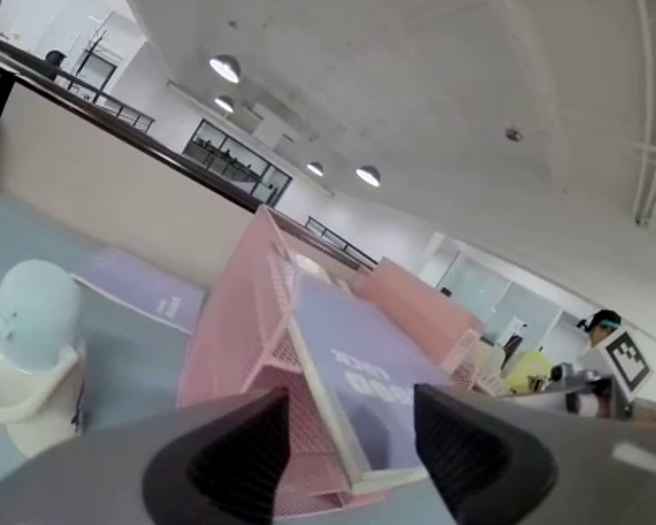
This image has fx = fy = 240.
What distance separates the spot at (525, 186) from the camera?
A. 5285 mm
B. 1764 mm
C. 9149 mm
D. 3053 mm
D
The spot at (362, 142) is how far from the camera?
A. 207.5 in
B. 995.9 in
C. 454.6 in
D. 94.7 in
A
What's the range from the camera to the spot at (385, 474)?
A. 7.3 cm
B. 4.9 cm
A
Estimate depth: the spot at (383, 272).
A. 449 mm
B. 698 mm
A
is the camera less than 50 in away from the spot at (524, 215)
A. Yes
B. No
B
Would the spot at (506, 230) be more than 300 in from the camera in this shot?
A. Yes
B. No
B
